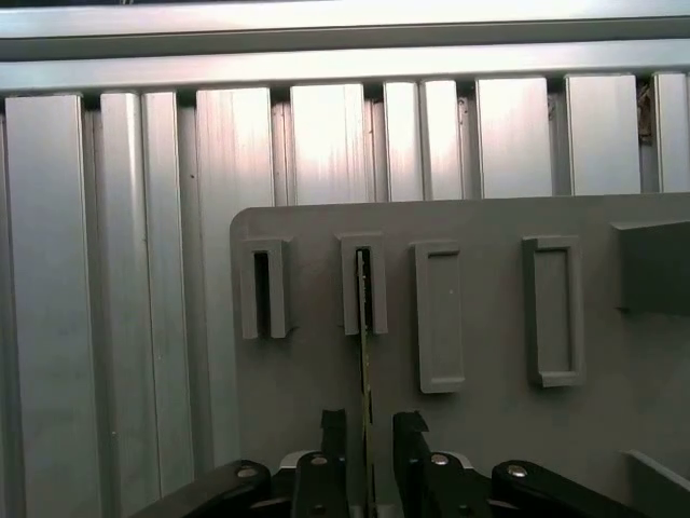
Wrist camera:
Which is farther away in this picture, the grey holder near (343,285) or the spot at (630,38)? the spot at (630,38)
